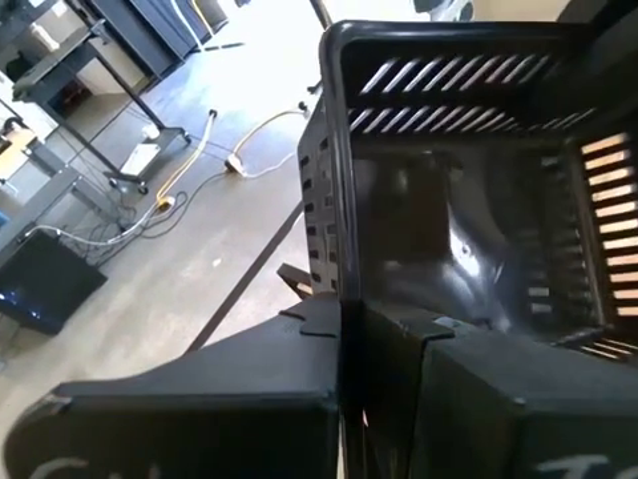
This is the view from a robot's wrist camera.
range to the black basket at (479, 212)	0.26 m
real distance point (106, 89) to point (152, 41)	0.70 m
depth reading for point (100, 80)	4.39 m
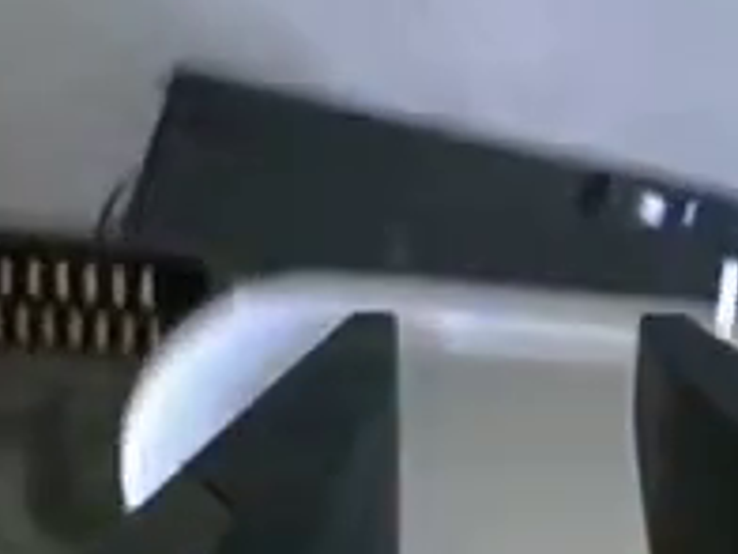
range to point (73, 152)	1.42 m
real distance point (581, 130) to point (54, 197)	0.64 m
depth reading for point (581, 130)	1.51 m
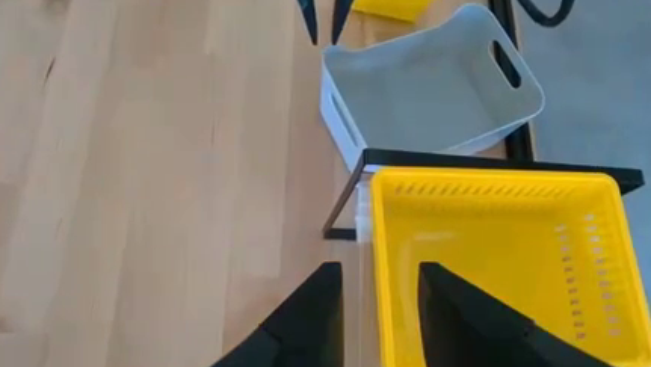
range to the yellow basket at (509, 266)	0.32 m
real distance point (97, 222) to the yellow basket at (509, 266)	0.35 m
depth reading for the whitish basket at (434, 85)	0.56 m
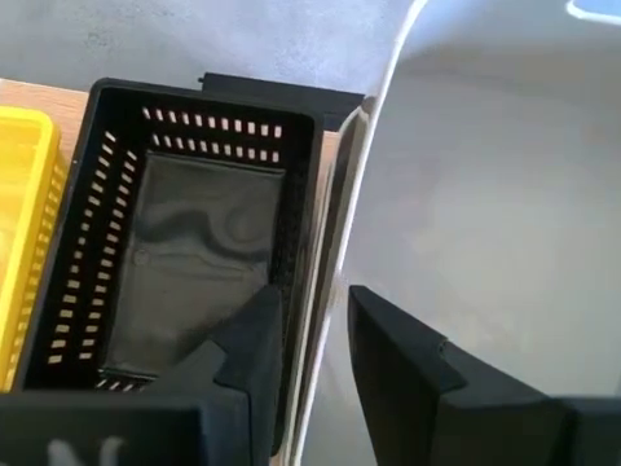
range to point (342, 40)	1.28 m
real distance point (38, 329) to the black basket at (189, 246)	0.09 m
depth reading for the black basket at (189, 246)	0.24 m
